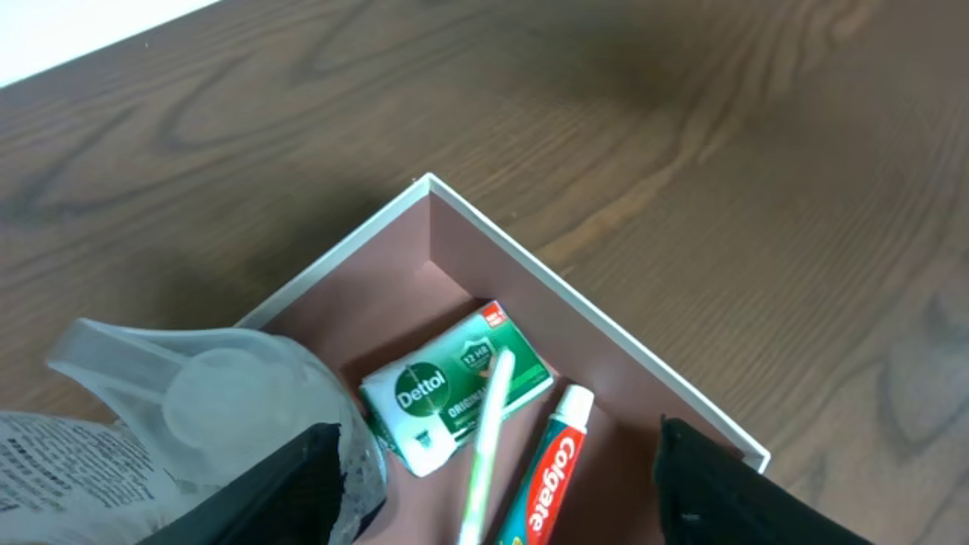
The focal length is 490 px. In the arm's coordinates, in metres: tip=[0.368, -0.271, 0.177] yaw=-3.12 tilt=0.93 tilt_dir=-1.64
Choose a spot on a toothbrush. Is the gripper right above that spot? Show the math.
Toothbrush: pixel (486, 441)
Spot straight below the gripper: (443, 495)
Gap right in the picture ≈ 0.019 m
Gap up in the picture ≈ 0.023 m
Picture right, in the arm's axes = (cos(yaw), sin(yaw)) = (cos(-3.12), sin(-3.12)) = (-1.000, -0.022)
Picture up, in the arm's axes = (-sin(yaw), cos(yaw)) = (0.022, -1.000)
Move = gap right · picture right + gap up · picture up = 0.019 · (-1.000, -0.022) + 0.023 · (0.022, -1.000) = (-0.018, -0.023) m
Goal = tip + move = (0.368, -0.271) + (-0.018, -0.023) = (0.350, -0.294) m
Length of the move = √((-0.018)² + (-0.023)²) = 0.029 m
Lined up (within 0.02 m)? 0.029 ≥ 0.02, so no
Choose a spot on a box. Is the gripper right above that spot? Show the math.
Box: pixel (429, 259)
Spot straight below the gripper: (443, 495)
Gap right in the picture ≈ -0.015 m
Gap up in the picture ≈ 0.135 m
Picture right, in the arm's axes = (cos(yaw), sin(yaw)) = (cos(-3.12), sin(-3.12)) = (-1.000, -0.022)
Picture up, in the arm's axes = (-sin(yaw), cos(yaw)) = (0.022, -1.000)
Move = gap right · picture right + gap up · picture up = -0.015 · (-1.000, -0.022) + 0.135 · (0.022, -1.000) = (0.018, -0.135) m
Goal = tip + move = (0.368, -0.271) + (0.018, -0.135) = (0.386, -0.406) m
Length of the move = √(0.018² + (-0.135)²) = 0.136 m
Lined up (within 0.02 m)? 0.136 ≥ 0.02, so no
